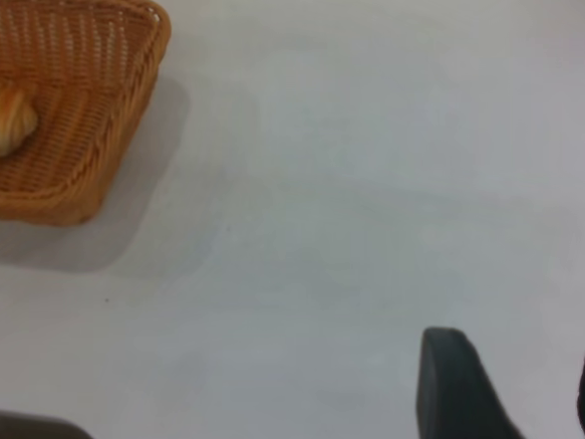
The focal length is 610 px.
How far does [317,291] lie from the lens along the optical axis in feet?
1.468

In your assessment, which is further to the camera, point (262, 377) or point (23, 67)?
point (23, 67)

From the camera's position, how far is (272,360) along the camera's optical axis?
42.0cm

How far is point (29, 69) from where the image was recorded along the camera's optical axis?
52.5cm

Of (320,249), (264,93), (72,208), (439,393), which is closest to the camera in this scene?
(439,393)

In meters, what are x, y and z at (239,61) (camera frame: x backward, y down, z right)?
(-0.562, -0.145, -0.049)

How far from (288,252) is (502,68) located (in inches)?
10.78

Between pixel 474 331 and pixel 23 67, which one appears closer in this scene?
pixel 474 331

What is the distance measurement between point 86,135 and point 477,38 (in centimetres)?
36.7

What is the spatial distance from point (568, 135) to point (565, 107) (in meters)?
0.030

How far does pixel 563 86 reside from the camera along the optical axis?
0.557 meters

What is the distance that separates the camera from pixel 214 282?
17.66 inches

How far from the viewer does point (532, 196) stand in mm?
496

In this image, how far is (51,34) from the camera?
501 mm

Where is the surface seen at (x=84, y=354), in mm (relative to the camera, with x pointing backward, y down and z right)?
(-419, 92, -142)

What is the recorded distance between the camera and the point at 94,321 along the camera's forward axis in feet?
1.413

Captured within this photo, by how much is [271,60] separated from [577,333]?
1.114 ft

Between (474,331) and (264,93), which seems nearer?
(474,331)

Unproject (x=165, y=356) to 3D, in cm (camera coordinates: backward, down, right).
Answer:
(-42.0, 9.4, -8.8)

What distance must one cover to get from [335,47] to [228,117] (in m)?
0.129

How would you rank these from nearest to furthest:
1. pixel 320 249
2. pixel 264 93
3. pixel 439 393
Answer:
1. pixel 439 393
2. pixel 320 249
3. pixel 264 93

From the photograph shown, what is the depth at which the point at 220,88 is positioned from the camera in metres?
0.545

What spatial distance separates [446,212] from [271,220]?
13.8 centimetres
